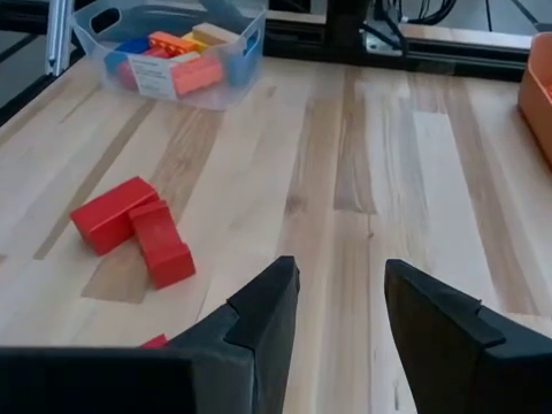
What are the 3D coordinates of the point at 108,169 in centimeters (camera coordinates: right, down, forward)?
(-16.1, -3.6, 37.7)

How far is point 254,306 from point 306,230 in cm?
24.9

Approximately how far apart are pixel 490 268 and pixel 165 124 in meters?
0.36

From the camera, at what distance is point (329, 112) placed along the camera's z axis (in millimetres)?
448

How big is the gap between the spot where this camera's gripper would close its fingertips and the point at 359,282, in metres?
0.19

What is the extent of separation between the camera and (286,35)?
22.11 inches

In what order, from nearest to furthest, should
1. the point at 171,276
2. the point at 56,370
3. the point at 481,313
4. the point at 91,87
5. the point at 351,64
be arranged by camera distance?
the point at 56,370 < the point at 481,313 < the point at 171,276 < the point at 91,87 < the point at 351,64

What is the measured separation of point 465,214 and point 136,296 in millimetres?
286

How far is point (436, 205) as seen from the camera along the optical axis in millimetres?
339

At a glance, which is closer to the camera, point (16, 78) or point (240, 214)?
point (240, 214)

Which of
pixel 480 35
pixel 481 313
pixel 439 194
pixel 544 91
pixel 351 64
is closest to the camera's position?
pixel 481 313

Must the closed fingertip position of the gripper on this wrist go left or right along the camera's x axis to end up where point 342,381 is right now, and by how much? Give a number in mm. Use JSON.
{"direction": "right", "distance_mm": 22}

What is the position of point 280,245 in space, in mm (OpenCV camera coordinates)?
(4, 32, 311)

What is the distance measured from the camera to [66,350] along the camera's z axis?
38mm

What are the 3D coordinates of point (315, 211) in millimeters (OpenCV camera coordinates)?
(36, 4, 337)

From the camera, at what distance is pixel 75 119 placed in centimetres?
43.5

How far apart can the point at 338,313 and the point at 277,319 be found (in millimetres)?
204

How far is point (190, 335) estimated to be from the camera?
0.06 m

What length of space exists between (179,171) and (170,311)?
150 millimetres

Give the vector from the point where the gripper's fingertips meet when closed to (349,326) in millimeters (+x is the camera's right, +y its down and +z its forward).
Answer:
(32, 64, 152)

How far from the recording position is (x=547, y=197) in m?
0.34

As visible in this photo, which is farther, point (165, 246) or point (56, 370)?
point (165, 246)

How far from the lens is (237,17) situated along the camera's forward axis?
0.51 m

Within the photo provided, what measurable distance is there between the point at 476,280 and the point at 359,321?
10.4 centimetres

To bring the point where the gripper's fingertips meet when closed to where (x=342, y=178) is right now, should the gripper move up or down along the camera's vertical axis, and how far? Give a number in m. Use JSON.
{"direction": "up", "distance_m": 0.047}

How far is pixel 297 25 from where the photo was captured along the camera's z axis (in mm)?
579

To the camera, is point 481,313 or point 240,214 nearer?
point 481,313
